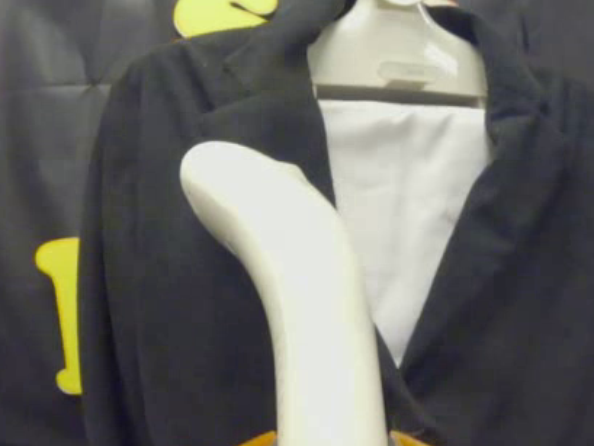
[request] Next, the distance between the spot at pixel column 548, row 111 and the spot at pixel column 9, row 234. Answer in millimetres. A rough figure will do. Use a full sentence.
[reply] As the crow flies, the spot at pixel column 548, row 111 to the spot at pixel column 9, row 234 is 783mm.
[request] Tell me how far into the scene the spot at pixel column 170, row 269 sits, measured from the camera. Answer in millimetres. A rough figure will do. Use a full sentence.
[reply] The distance from the camera to the spot at pixel column 170, row 269 is 240mm.
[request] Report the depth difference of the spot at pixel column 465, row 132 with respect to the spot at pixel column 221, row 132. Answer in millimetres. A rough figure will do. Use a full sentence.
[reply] Subtracting the depth of the spot at pixel column 221, row 132 from that of the spot at pixel column 465, row 132 gives 37mm.
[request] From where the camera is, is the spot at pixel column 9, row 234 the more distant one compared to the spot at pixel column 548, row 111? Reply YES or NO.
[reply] YES
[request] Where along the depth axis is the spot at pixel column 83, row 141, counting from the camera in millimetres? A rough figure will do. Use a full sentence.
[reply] Judging by eye, the spot at pixel column 83, row 141 is 707mm from the camera.
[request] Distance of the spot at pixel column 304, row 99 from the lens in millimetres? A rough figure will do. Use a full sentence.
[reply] Judging by eye, the spot at pixel column 304, row 99 is 258mm from the camera.
